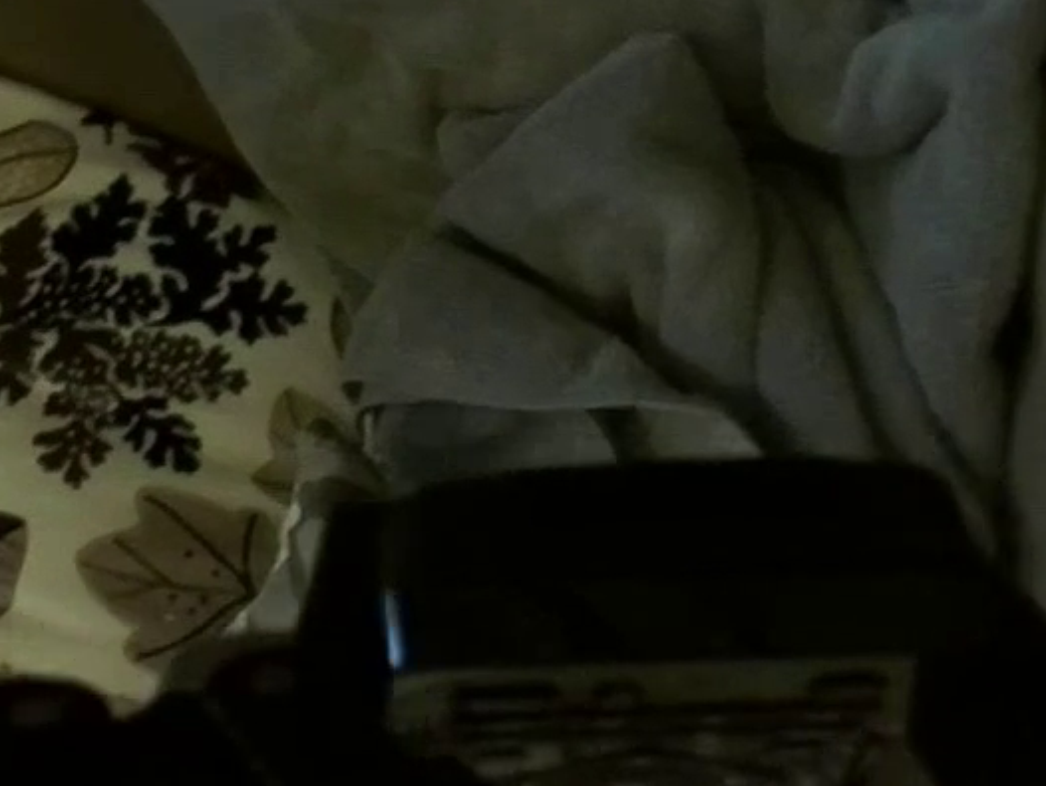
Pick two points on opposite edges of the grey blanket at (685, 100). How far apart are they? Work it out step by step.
Actual span ≈ 34.9 cm
Opposite edges: (213, 100), (1043, 100)
Span in the image = 1043 − 213 = 830 px
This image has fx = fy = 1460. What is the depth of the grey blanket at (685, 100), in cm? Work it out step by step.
Distance = focal length × actual span ÷ span in the image = 1460 × 34.9 ÷ 830 = 61.4 cm
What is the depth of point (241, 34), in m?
0.641
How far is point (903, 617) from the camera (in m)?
0.137
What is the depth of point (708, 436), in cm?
56.4
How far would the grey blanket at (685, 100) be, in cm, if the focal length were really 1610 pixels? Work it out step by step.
Distance = focal length × actual span ÷ span in the image = 1610 × 34.9 ÷ 830 = 67.7 cm
